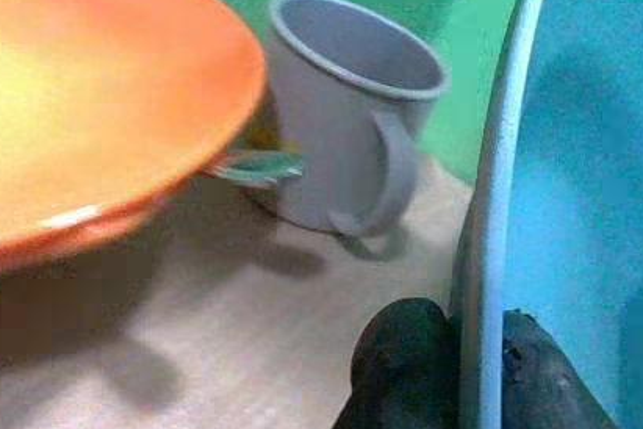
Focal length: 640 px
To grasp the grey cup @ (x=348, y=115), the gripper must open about 2.5in.
